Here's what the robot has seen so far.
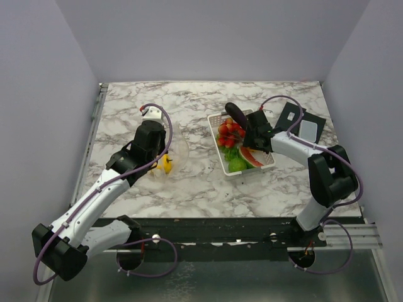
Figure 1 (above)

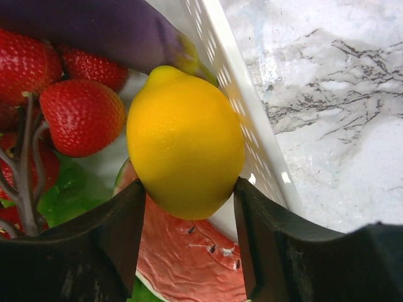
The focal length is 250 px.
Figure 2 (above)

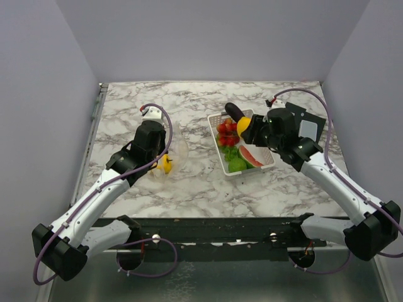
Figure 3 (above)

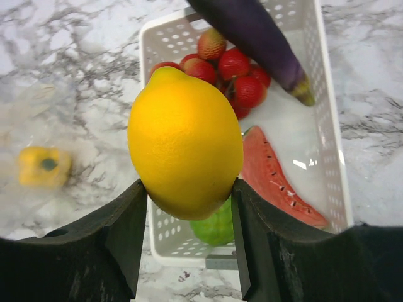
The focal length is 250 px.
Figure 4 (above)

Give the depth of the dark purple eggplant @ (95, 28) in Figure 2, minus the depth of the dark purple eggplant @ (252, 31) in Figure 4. -0.149 metres
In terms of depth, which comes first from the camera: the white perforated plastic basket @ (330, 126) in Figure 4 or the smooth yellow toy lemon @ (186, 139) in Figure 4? The smooth yellow toy lemon
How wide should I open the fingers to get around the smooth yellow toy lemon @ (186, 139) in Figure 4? Around 0.063 metres
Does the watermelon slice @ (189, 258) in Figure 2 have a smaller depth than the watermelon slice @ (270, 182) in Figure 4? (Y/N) Y
